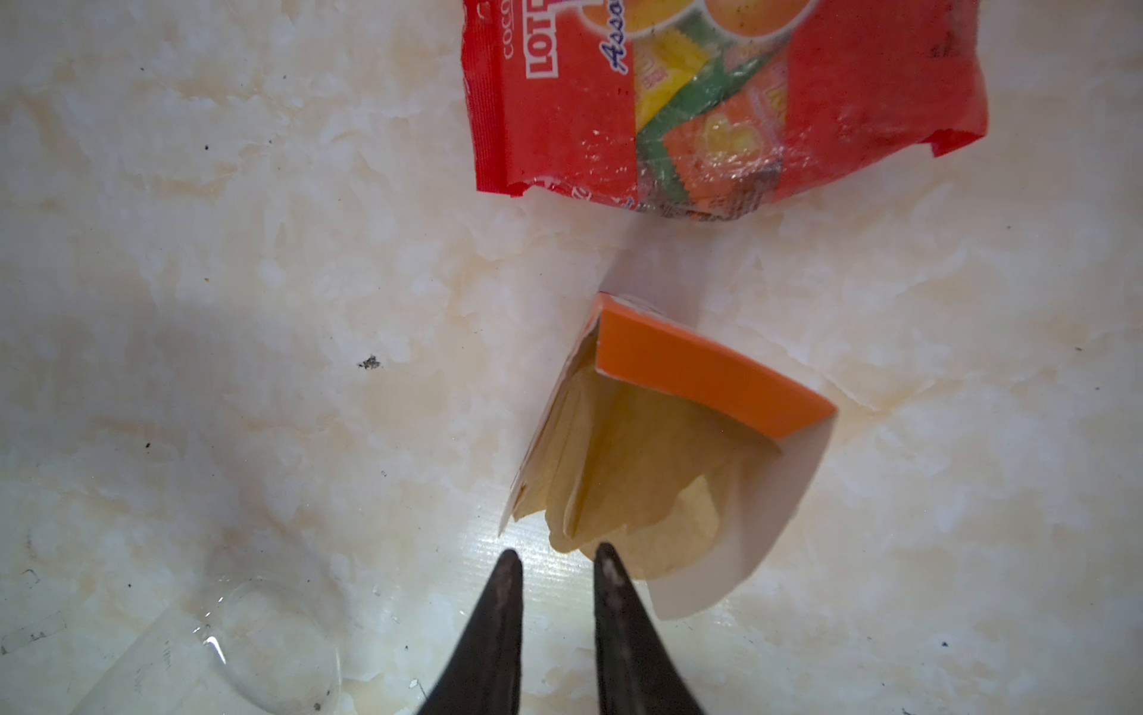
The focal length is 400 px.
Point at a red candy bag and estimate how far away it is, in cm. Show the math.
Location: (673, 108)
Edges: (468, 109), (986, 109)
Size in the image = 986 - 468 = 518 px
Real size ≈ 18.2 cm
Depth = focal length · real size / size in the image = 400 · 18.2 / 518 = 14.1 cm
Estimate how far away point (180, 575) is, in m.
0.258
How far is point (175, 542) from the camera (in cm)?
25.6
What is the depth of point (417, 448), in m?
0.223
